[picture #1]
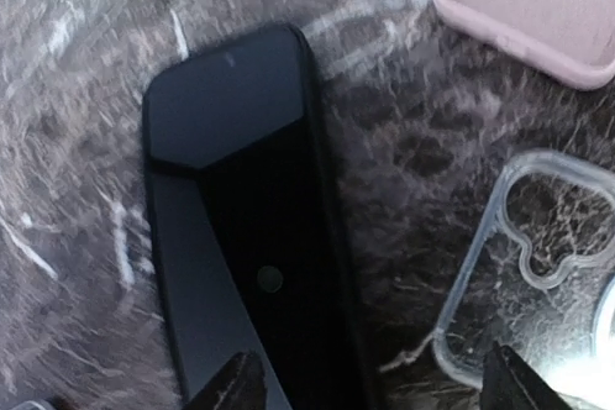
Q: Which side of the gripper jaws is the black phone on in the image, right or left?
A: left
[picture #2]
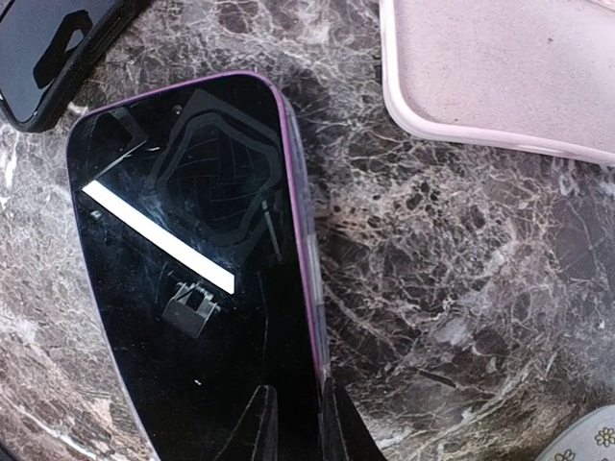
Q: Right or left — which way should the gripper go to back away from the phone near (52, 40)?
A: right
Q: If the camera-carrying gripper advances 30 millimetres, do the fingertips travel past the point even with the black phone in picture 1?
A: no
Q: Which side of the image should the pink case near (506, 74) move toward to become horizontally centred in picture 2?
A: left
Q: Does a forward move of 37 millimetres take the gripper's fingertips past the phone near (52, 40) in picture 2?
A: no
